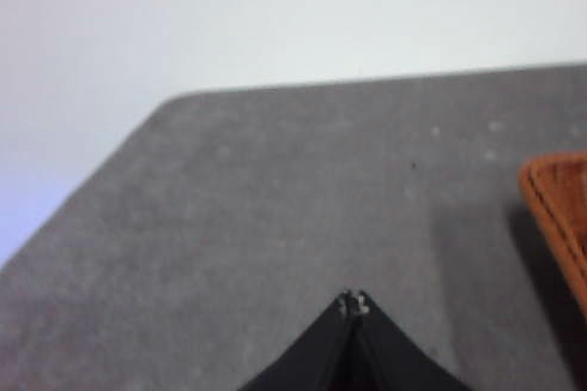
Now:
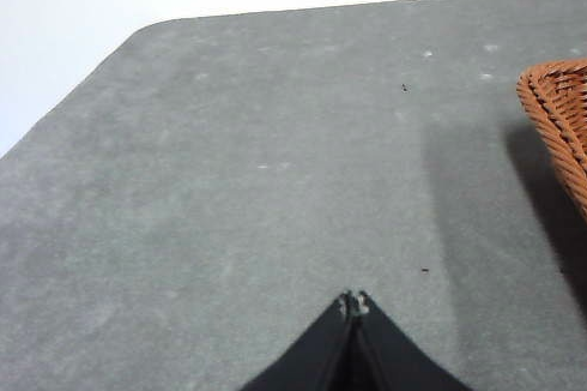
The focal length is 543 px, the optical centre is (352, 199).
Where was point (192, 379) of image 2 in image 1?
out of view
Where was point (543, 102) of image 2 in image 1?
[541, 195]
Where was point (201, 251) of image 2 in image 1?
[224, 328]
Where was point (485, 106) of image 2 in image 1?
[490, 185]
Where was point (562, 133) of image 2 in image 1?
[559, 228]
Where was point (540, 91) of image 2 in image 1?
[539, 184]
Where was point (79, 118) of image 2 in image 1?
[110, 191]
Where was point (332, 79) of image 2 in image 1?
[346, 156]
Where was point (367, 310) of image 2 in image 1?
on the gripper
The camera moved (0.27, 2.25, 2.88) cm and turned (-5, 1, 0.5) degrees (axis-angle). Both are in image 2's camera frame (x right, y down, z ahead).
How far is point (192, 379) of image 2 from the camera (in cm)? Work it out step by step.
Match in image 1: out of view, so can't triangulate
Depth ≈ 25.8 cm
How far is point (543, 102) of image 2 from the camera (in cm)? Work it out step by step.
Match in image 1: (541, 195)
Lens distortion: small
Corrected for the turn = (541, 195) rotated by (5, -1, -0.5) degrees = (531, 146)
Parallax in y = 146 − 102 = 44 px
Pixels from centre = 146 − 199 = -53 px
Depth = (focal length × move down − pixels from centre × move ahead) / parallax = (543 × 2.25 − (-53) × 2.88) / 44 = (1221.75 − (-152.64)) / 44 = 1374.39 / 44 = 31.2 cm
